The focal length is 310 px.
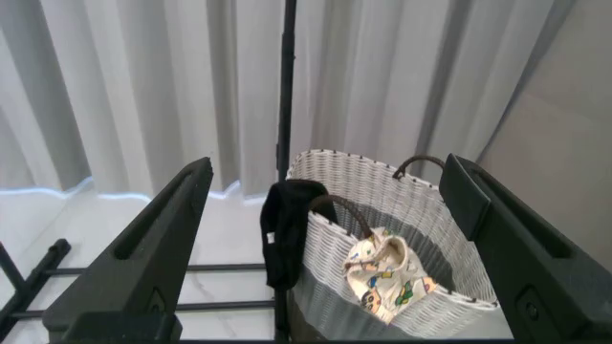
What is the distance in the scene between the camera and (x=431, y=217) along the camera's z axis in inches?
29.29

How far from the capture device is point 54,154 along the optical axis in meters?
1.18

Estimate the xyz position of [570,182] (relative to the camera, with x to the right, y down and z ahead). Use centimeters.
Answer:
(88.9, 3.5, 102.4)

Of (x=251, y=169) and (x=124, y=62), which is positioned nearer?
(x=124, y=62)

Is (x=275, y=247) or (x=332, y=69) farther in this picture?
(x=332, y=69)

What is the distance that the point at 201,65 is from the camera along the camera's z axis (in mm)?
1086

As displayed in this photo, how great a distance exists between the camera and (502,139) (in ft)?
4.33

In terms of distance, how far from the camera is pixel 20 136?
113.8 centimetres

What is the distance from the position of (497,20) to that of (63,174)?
5.901ft

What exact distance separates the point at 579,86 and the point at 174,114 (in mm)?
1446

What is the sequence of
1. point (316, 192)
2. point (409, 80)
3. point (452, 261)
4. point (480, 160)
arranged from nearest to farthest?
point (316, 192), point (452, 261), point (409, 80), point (480, 160)

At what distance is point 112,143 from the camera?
1.21 m

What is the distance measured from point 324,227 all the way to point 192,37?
850 mm

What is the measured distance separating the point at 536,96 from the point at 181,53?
4.401 feet

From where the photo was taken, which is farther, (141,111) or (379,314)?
(141,111)

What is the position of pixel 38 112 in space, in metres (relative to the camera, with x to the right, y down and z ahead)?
(-0.962, -0.218, 1.093)

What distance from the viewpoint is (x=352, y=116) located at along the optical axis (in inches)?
48.70

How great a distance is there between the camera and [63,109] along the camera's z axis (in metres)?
1.15

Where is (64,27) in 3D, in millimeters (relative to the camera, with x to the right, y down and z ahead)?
(-779, -471, 980)

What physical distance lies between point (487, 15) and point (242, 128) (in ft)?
3.35

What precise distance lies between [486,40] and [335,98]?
2.072 ft

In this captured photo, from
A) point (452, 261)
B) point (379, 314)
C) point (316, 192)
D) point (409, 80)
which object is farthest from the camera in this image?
point (409, 80)

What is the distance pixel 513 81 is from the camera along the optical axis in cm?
126.9
